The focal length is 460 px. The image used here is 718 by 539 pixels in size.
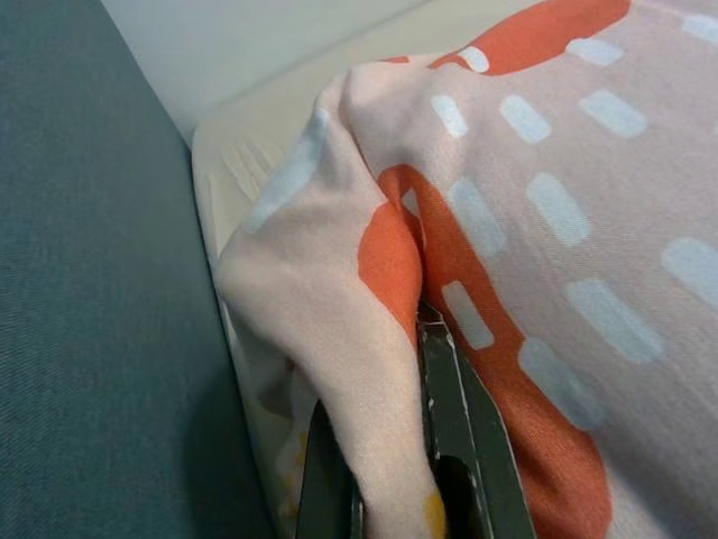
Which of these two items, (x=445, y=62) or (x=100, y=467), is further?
(x=100, y=467)

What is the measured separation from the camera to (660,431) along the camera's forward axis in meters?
0.07

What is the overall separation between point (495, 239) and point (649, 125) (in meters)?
0.04

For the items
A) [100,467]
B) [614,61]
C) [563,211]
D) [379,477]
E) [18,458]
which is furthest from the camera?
[100,467]

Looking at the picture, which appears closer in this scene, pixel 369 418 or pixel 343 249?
pixel 369 418

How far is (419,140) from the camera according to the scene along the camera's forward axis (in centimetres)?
10.4

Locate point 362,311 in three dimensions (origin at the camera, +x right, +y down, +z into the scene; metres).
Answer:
(0.000, 0.007, 0.079)

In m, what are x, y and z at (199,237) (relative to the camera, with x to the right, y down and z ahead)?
(-0.186, -0.035, 0.513)

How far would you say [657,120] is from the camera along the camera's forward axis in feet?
0.32

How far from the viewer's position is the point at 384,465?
0.06m

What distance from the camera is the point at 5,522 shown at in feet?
0.46

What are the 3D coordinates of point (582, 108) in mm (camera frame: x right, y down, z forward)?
(48, -35, 99)

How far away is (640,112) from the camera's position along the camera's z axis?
98mm

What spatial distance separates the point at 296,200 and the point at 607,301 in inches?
2.76

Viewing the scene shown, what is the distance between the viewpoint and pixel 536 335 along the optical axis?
81 mm

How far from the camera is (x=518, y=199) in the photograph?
0.09 metres

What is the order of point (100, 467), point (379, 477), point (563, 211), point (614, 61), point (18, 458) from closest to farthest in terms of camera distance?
1. point (379, 477)
2. point (563, 211)
3. point (614, 61)
4. point (18, 458)
5. point (100, 467)

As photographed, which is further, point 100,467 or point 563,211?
point 100,467

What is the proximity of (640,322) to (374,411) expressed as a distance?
0.05 m

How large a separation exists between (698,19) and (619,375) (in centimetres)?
9.8

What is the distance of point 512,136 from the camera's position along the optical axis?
99mm

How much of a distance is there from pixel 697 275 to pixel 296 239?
75 mm

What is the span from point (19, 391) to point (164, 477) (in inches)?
3.49
